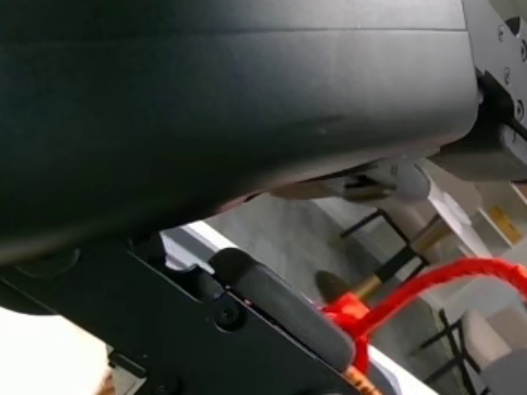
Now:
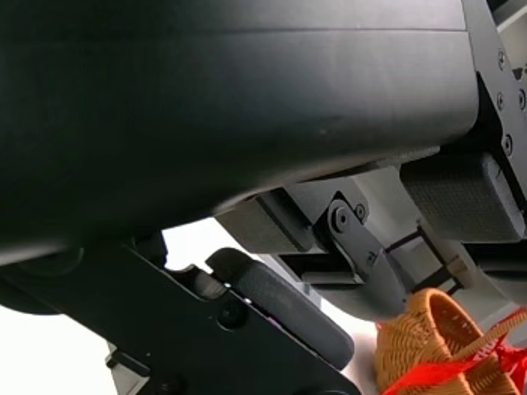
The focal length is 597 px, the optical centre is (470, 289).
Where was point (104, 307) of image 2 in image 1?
on the gripper
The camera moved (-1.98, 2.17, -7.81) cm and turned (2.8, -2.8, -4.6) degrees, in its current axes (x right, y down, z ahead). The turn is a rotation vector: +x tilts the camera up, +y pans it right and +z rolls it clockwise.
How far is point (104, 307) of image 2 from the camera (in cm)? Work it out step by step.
Same point in image 1: it moves with the camera, so can't triangulate
Depth: about 7.7 cm
